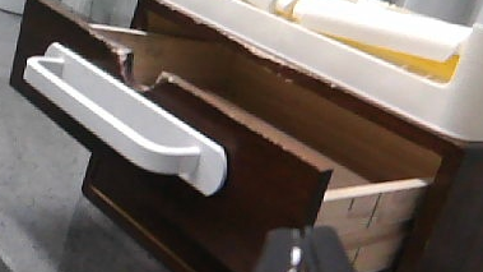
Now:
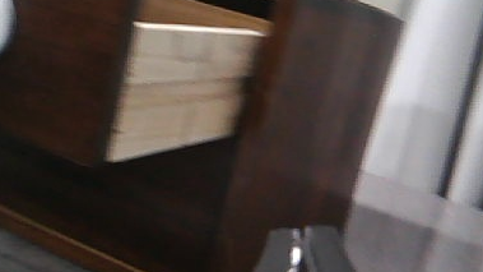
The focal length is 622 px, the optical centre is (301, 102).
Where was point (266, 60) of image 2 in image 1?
[427, 208]
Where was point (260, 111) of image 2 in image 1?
[415, 253]
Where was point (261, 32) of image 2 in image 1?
[426, 181]
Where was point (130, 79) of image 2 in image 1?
hidden
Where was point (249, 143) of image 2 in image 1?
out of view
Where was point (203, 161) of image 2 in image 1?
out of view
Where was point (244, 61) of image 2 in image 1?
[406, 209]
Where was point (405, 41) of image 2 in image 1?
out of view
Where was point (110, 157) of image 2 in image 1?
out of view
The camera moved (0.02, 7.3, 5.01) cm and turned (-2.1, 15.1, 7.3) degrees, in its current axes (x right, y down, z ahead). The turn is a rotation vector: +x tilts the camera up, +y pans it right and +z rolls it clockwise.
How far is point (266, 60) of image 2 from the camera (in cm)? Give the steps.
Match in image 1: (427, 208)
Lens distortion: small
With the camera's turn undone = (427, 208) rotated by (2.1, -15.1, -7.3) degrees = (272, 177)
Parallax in y = 177 - 60 = 117 px
Pixels from centre = 177 - 102 = 75 px
Depth = (focal length * move down - pixels from centre * move ahead) / parallax = (622 * 7.3 - 75 * 5.01) / 117 = (4540.6 - 375.75) / 117 = 4164.85 / 117 = 35.6 cm
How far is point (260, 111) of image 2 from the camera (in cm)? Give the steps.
Match in image 1: (415, 253)
Lens distortion: small
With the camera's turn undone = (415, 253) rotated by (2.1, -15.1, -7.3) degrees = (266, 222)
Parallax in y = 222 - 111 = 111 px
Pixels from centre = 222 - 102 = 120 px
Depth = (focal length * move down - pixels from centre * move ahead) / parallax = (622 * 7.3 - 120 * 5.01) / 111 = (4540.6 - 601.2) / 111 = 3939.4 / 111 = 35.5 cm
